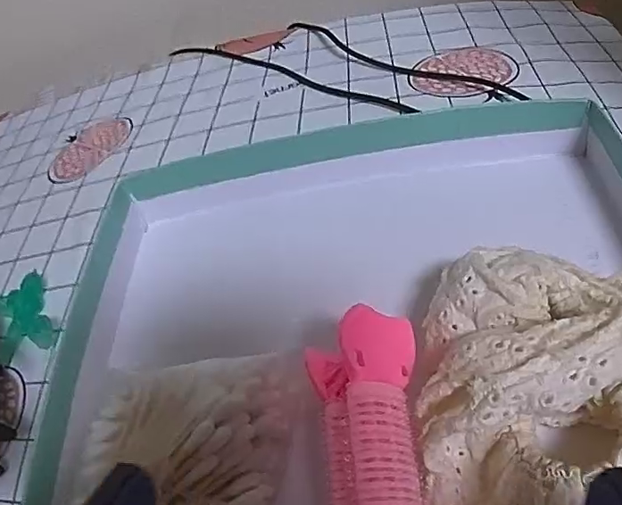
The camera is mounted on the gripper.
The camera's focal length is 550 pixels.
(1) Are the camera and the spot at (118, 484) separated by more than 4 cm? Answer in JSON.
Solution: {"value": true}
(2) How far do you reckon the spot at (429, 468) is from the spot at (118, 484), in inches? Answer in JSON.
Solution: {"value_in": 3.2}
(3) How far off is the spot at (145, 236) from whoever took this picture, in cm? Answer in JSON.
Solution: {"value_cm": 26.1}
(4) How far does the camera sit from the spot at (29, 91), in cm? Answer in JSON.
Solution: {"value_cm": 47.5}
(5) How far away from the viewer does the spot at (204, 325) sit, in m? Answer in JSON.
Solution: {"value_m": 0.214}
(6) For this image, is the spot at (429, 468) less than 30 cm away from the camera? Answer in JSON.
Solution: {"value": true}
